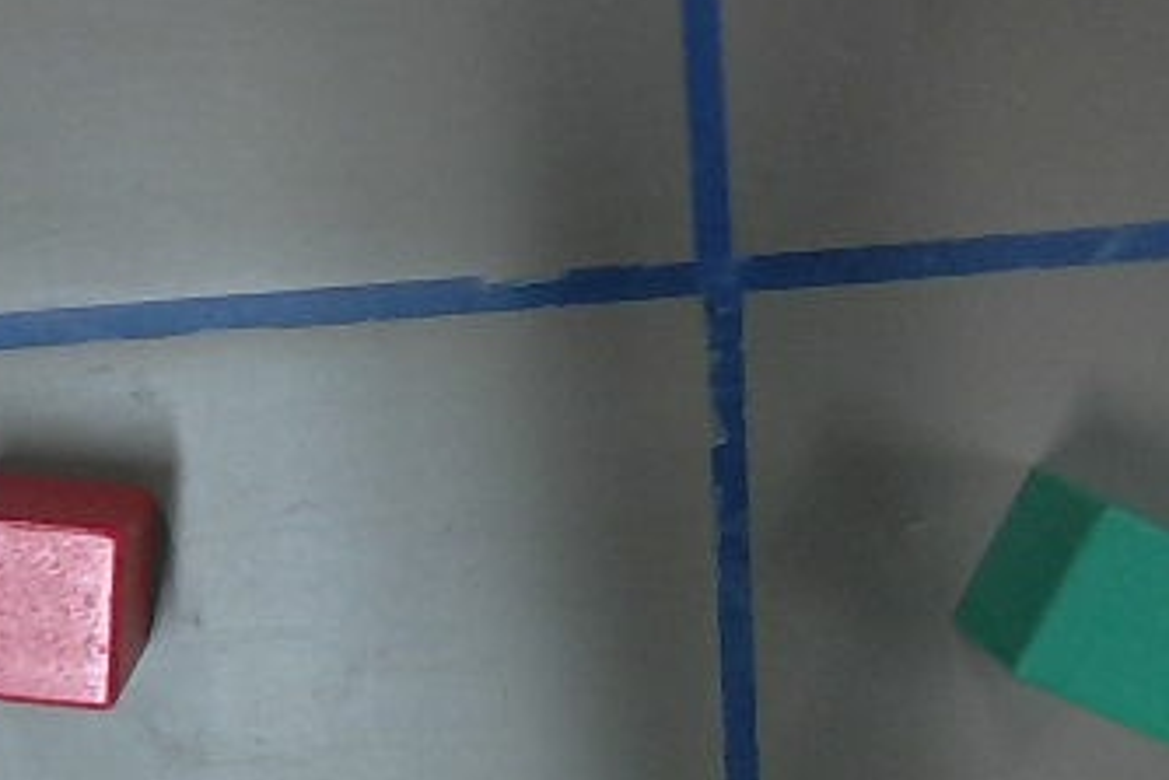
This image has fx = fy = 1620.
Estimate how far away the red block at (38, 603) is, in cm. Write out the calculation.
Physical size ~ 6.0 cm
Edge pixels: (30, 702), (50, 479)
Size in the image = sqrt((50 - 30)**2 + (702 - 479)**2) = 224 px
Distance = focal length * physical size / size in the image = 1620 * 6.0 / 224 = 43.4 cm
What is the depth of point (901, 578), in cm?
45.4
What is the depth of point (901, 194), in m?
0.425
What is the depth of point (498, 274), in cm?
43.0
